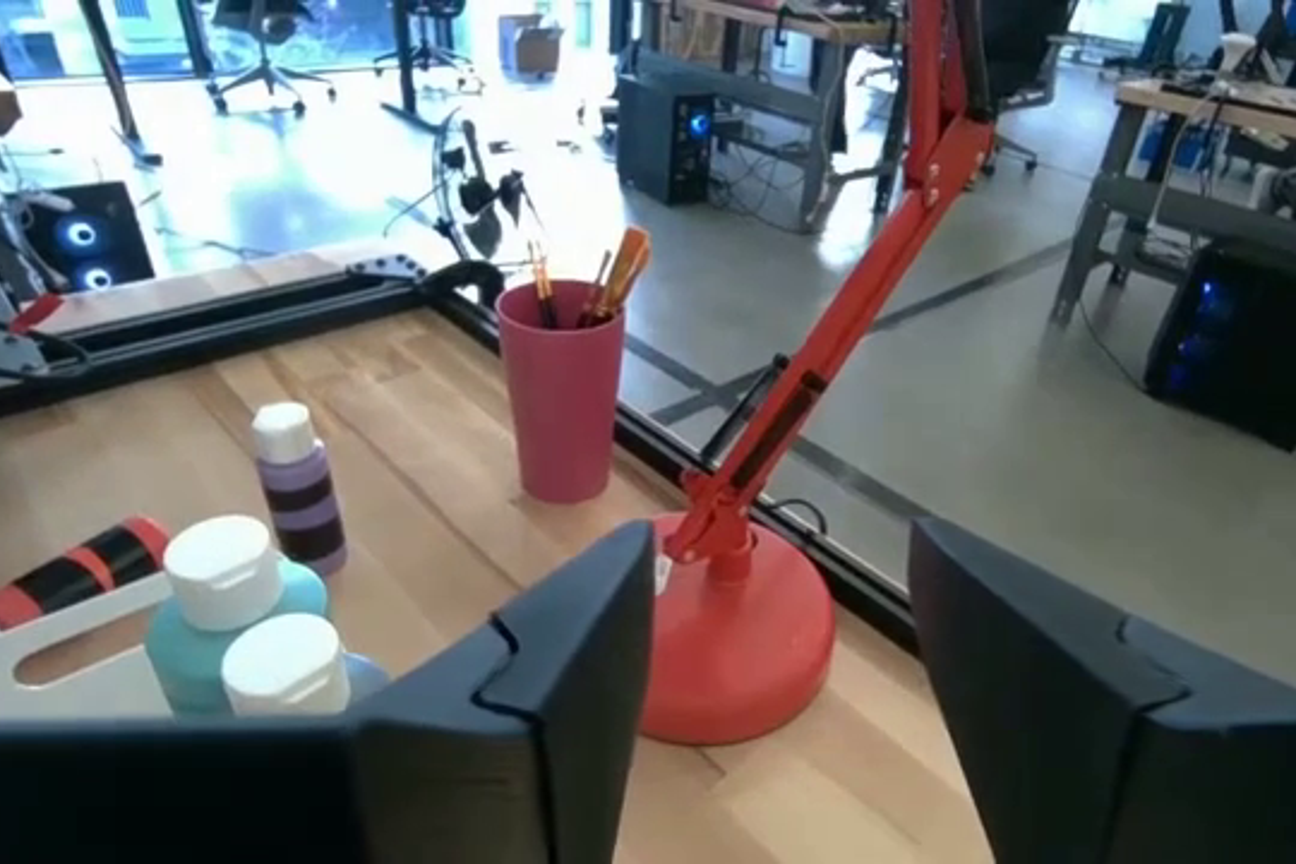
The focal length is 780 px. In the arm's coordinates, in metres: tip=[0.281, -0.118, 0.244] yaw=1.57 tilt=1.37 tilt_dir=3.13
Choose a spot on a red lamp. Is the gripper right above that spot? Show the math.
Red lamp: at (754, 627)
Spot straight below the gripper: below the image
Offset right in the image ~ 0.014 m
Offset up in the image ~ 0.203 m
Image right, in the arm's axes = (cos(yaw), sin(yaw)) = (cos(1.57), sin(1.57)) = (0.001, 1.000)
Image up, in the arm's axes = (-sin(yaw), cos(yaw)) = (-1.000, 0.001)
Move = offset right * image right + offset up * image up = 0.014 * (0.001, 1.000) + 0.203 * (-1.000, 0.001) = (-0.203, 0.014) m
Target = tip + move = (0.281, -0.118) + (-0.203, 0.014) = (0.078, -0.104) m
Length of the move = sqrt((-0.203)**2 + 0.014**2) = 0.203 m
Lined up (within 0.02 m)? 0.203 >= 0.02, so no
